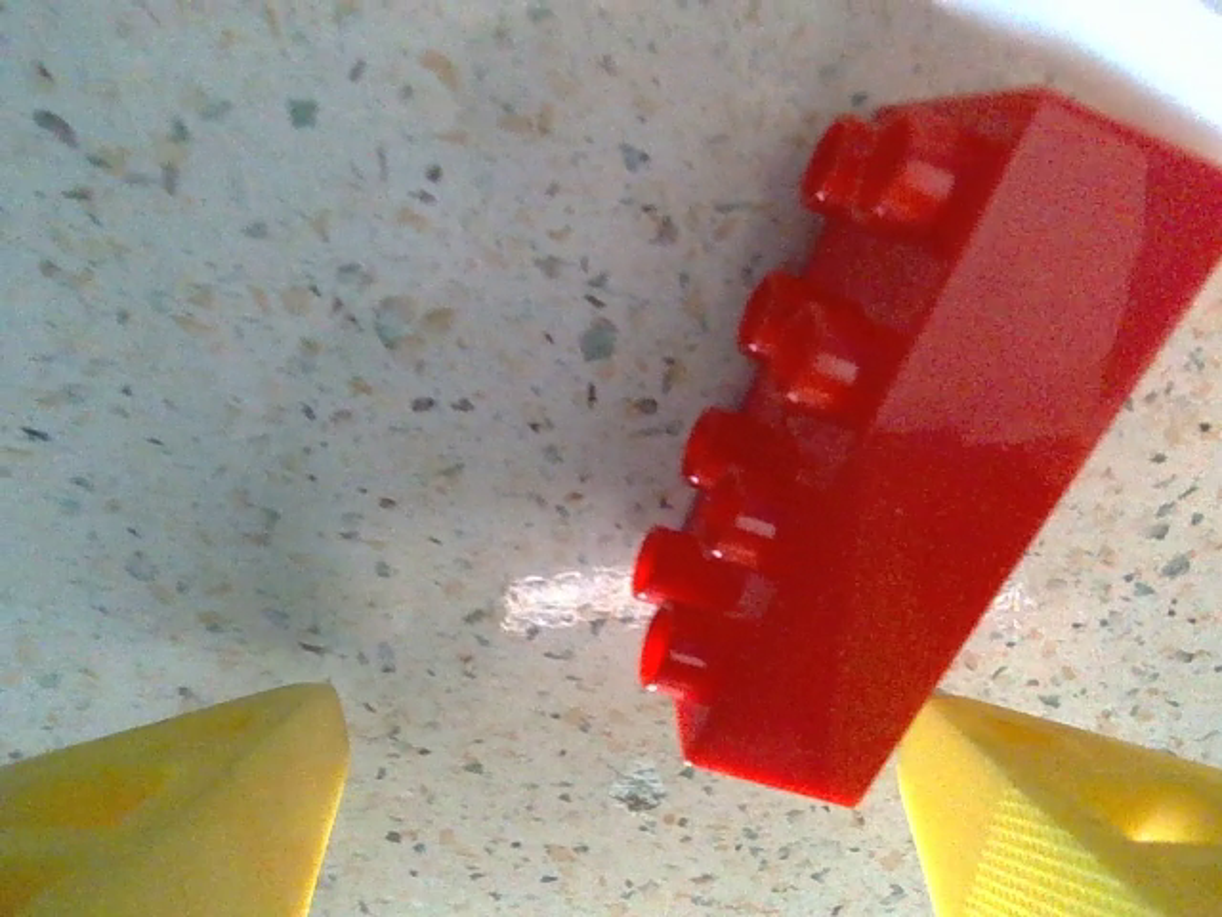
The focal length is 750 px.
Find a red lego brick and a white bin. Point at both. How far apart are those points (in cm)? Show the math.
Red lego brick: at (917, 421), depth ≈ 6.2 cm
White bin: at (1127, 35), depth ≈ 7.5 cm
Offset across the image ≈ 4.8 cm
Depth offset = 7.5 - 6.2 = 1.3 cm
Total distance = sqrt(offset across the image^2 + depth offset^2) = sqrt(4.8^2 + 1.3^2) = 5.0 cm
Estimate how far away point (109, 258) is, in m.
0.081
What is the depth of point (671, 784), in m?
0.115
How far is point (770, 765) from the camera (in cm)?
7.8
